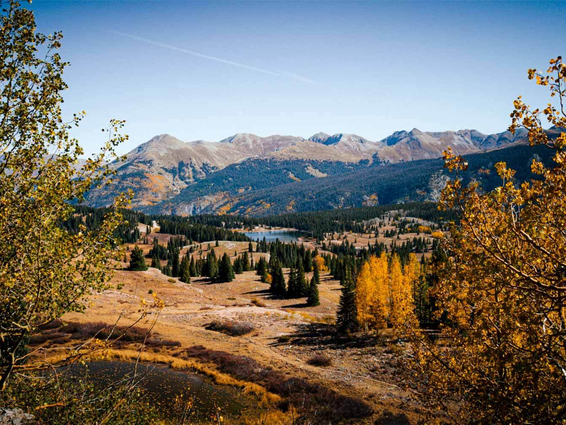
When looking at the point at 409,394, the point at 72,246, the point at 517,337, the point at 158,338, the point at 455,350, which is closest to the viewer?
the point at 72,246

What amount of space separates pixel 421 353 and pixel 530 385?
11.3 ft

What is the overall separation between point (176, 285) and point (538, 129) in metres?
77.7

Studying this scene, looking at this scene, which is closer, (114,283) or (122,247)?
(122,247)

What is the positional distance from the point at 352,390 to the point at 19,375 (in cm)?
2855

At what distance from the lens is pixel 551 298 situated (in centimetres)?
470

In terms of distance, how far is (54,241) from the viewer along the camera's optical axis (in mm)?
7199

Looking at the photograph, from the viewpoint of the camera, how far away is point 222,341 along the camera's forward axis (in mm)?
43825

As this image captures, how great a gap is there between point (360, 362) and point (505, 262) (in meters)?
37.1

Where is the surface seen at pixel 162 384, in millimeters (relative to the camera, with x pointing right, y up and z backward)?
(-11685, -16652, -29791)

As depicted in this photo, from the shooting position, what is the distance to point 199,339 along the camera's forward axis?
44.2 metres

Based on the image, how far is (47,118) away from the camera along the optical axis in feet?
26.5

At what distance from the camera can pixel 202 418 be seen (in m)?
23.9

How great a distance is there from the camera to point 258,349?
41268 mm

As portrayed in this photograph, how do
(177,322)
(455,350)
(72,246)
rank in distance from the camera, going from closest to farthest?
(72,246) → (455,350) → (177,322)

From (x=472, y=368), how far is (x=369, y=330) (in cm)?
4762

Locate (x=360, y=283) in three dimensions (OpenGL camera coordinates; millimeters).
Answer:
(11612, -10692, -47020)

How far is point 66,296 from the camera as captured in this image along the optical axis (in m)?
7.31

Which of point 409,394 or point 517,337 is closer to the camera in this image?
point 517,337

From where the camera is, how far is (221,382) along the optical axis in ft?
102

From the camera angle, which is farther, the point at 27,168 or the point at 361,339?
the point at 361,339

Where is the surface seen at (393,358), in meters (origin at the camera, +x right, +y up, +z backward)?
(13.45, -17.83, -38.25)

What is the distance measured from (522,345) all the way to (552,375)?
6.28 feet
